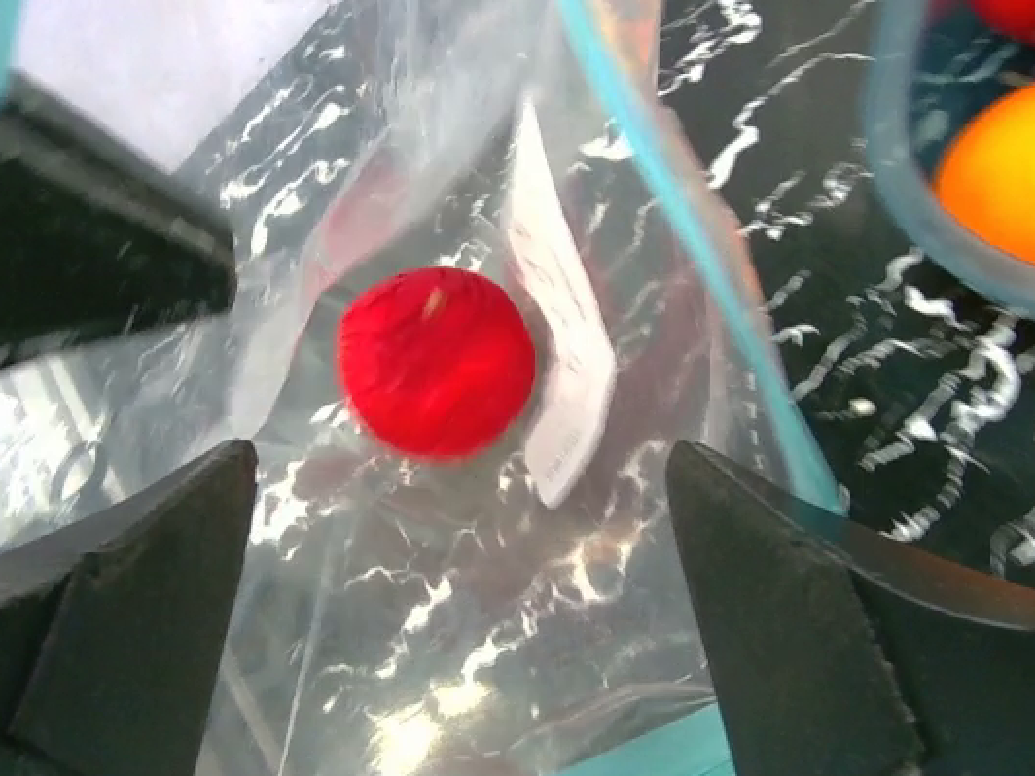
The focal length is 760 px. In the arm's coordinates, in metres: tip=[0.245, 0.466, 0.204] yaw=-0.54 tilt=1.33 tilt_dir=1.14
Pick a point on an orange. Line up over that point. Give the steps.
Orange: at (1012, 170)
Going straight down, the gripper lands at: (653, 588)
Error right in the image: about 0.142 m
Error up in the image: about 0.112 m
Image right, in the arm's axes = (cos(yaw), sin(yaw)) = (cos(-0.54), sin(-0.54)) = (0.858, -0.514)
Image up, in the arm's axes = (-sin(yaw), cos(yaw)) = (0.514, 0.858)
Move = error right * image right + error up * image up = 0.142 * (0.858, -0.514) + 0.112 * (0.514, 0.858) = (0.179, 0.023) m
Goal = tip + move = (0.245, 0.466) + (0.179, 0.023) = (0.424, 0.489) m
Length of the move = sqrt(0.179^2 + 0.023^2) = 0.180 m
Lined up already (within 0.02 m)? 0.180 >= 0.02, so no
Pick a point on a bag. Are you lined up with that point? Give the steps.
Bag: at (463, 644)
Going straight down, the gripper lands at: (653, 588)
Error right in the image: about -0.083 m
Error up in the image: about -0.017 m
Image right, in the arm's axes = (cos(yaw), sin(yaw)) = (cos(-0.54), sin(-0.54)) = (0.858, -0.514)
Image up, in the arm's axes = (-sin(yaw), cos(yaw)) = (0.514, 0.858)
Move = error right * image right + error up * image up = -0.083 * (0.858, -0.514) + (-0.017) * (0.514, 0.858) = (-0.080, 0.028) m
Goal = tip + move = (0.245, 0.466) + (-0.080, 0.028) = (0.165, 0.494) m
Length of the move = sqrt((-0.080)^2 + 0.028^2) = 0.085 m
Lined up (within 0.02 m)? 0.085 >= 0.02, so no
